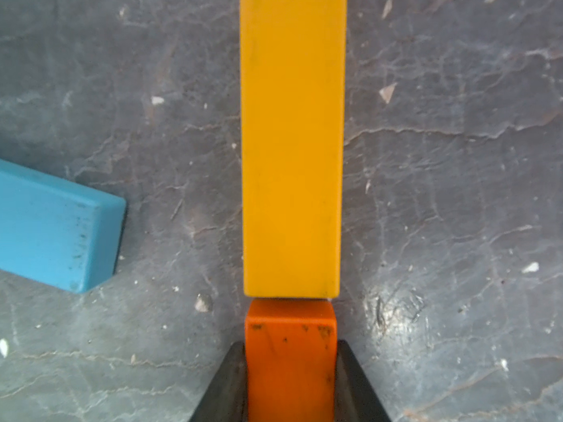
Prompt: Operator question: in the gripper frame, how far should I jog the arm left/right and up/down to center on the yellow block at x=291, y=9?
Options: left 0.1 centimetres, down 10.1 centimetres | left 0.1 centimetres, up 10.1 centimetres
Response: left 0.1 centimetres, up 10.1 centimetres

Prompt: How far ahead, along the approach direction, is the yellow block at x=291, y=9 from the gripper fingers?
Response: 2.5 centimetres

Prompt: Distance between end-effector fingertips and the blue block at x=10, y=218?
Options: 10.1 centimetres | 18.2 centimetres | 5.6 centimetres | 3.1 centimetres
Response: 10.1 centimetres

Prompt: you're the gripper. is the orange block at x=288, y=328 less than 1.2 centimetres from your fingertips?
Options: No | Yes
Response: No

